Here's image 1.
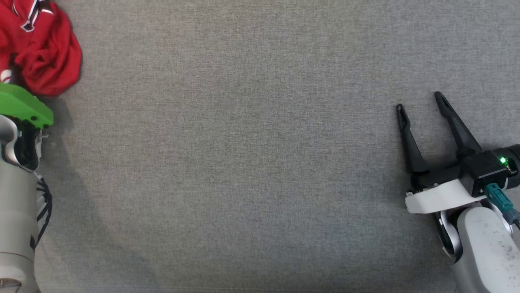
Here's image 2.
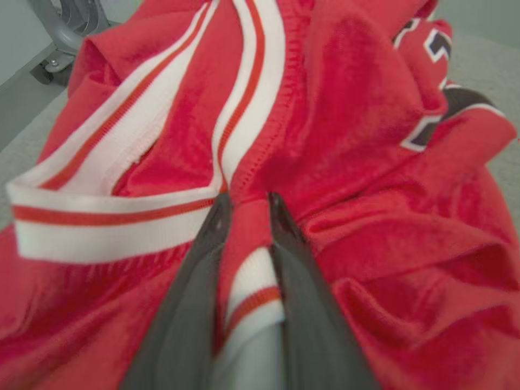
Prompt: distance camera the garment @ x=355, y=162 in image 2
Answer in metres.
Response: 0.108 m

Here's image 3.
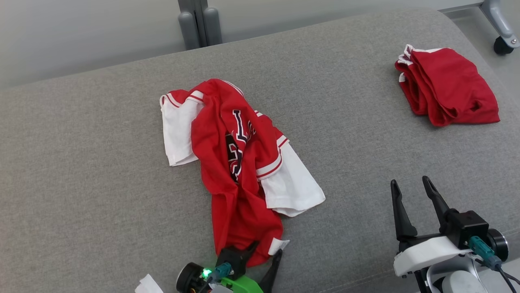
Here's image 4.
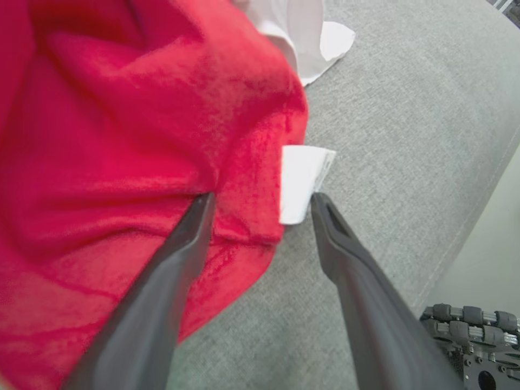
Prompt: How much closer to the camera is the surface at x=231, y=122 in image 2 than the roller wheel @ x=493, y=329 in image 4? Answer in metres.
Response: 0.203 m

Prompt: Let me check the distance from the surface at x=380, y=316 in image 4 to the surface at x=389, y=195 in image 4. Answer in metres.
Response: 0.083 m

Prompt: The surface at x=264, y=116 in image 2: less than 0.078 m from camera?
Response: no

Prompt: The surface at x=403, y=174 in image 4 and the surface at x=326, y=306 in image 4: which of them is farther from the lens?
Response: the surface at x=403, y=174 in image 4

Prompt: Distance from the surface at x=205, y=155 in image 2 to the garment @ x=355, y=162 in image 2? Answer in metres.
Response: 0.061 m

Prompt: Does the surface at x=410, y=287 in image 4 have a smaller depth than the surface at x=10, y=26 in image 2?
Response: yes

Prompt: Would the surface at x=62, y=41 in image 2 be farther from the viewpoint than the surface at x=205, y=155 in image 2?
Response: yes

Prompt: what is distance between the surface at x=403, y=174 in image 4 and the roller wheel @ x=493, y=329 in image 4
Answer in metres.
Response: 0.314 m

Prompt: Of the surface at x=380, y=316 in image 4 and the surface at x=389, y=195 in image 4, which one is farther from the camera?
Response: the surface at x=389, y=195 in image 4

